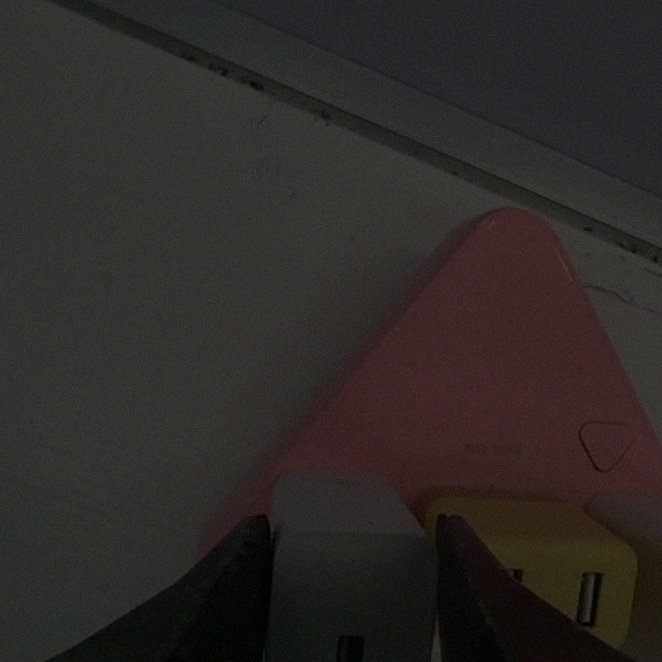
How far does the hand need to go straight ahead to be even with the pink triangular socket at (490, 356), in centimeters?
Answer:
6.8 centimeters
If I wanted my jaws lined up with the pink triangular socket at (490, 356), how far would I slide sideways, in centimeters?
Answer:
Right: 3.4 centimeters
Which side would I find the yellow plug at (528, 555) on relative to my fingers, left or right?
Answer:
Right
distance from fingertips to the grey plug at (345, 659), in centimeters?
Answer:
2.7 centimeters
